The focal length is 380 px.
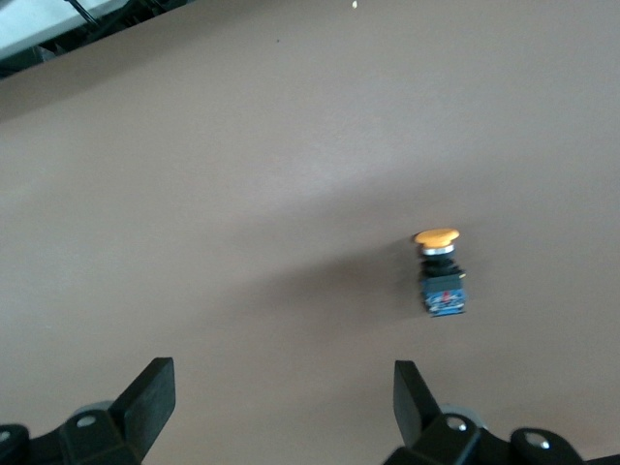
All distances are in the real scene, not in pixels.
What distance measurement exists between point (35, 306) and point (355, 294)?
14.74 inches

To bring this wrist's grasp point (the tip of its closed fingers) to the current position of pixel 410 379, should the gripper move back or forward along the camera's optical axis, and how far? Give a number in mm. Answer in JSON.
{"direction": "back", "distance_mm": 34}

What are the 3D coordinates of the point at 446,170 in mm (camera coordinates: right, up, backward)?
(132, 62, -369)

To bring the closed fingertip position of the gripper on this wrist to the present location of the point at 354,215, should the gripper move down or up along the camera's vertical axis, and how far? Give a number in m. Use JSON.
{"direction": "up", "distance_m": 0.079}

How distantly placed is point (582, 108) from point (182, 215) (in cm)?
41.0

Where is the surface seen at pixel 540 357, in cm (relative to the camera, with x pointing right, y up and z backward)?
(23.6, -12.9, -38.5)

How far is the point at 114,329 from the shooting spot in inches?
16.97

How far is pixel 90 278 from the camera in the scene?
0.425 m

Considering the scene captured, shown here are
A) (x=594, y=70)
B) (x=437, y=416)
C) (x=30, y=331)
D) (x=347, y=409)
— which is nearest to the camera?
(x=437, y=416)

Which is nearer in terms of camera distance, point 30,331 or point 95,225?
point 95,225

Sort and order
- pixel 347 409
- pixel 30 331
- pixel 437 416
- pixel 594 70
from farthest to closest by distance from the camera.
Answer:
pixel 30 331
pixel 347 409
pixel 594 70
pixel 437 416

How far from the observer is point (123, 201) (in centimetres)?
40.8

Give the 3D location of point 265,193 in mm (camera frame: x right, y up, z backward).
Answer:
(-48, 42, -391)

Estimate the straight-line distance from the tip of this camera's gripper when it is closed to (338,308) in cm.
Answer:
24.0

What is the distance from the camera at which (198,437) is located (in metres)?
0.439

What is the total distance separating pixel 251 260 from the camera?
402 millimetres

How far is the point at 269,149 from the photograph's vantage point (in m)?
0.384

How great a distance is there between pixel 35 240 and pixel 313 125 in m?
0.343

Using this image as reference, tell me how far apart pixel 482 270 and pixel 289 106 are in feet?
0.844

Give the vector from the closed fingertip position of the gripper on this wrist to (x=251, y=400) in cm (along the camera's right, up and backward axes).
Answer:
(-5.9, -13.0, -26.2)

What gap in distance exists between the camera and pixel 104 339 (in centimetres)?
43.4

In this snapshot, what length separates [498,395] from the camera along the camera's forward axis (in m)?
0.396

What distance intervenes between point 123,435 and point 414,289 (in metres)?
0.322

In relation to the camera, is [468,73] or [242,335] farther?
[242,335]

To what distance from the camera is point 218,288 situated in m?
0.411

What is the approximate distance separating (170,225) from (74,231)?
0.116 m

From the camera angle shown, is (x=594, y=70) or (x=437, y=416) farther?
(x=594, y=70)
